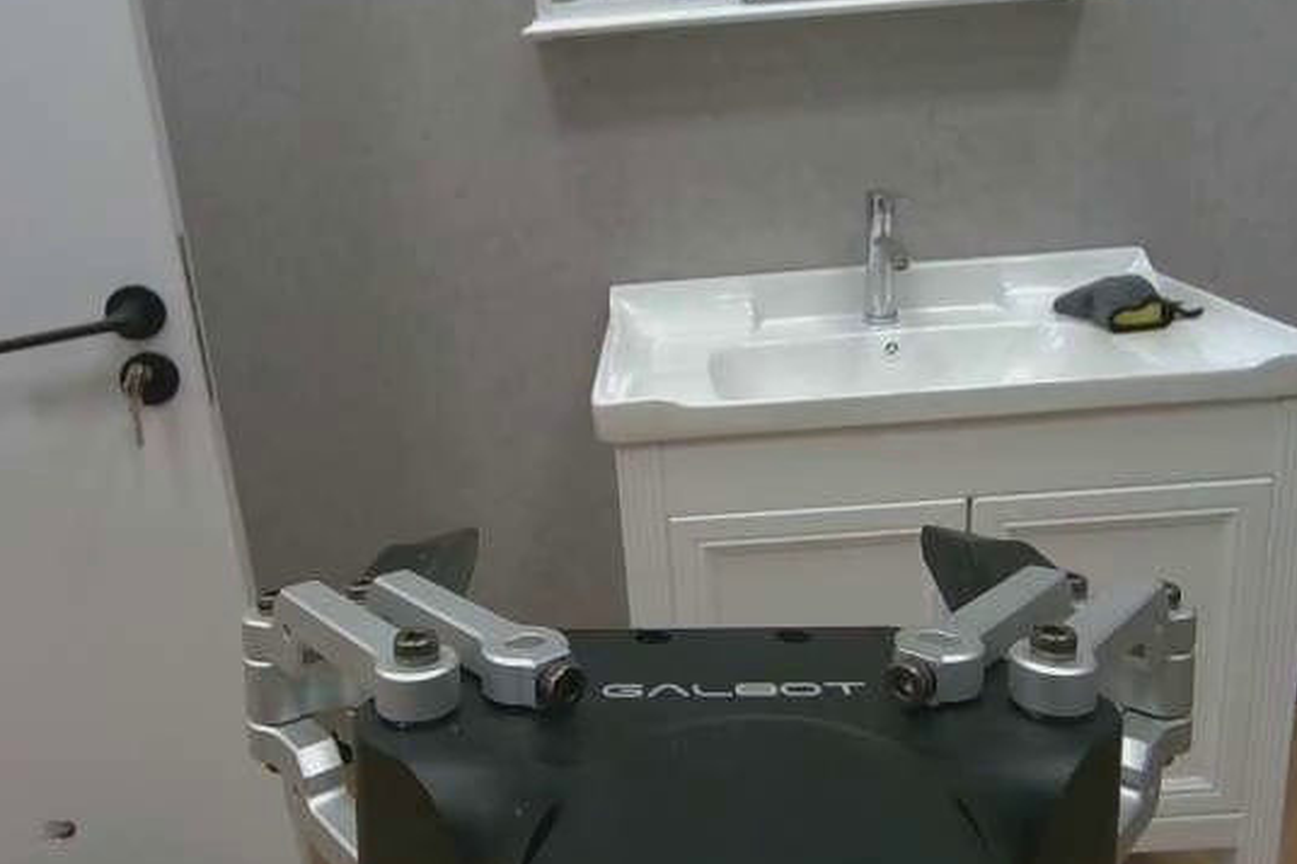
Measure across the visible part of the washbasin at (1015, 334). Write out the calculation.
True span ≈ 79.4 cm
Endpoints: (597, 365), (1266, 317)
Span in pixels = √((1266 − 597)² + (365 − 317)²) = 671 px
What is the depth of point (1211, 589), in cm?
98.1
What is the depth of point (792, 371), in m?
1.229
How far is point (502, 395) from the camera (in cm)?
137.3
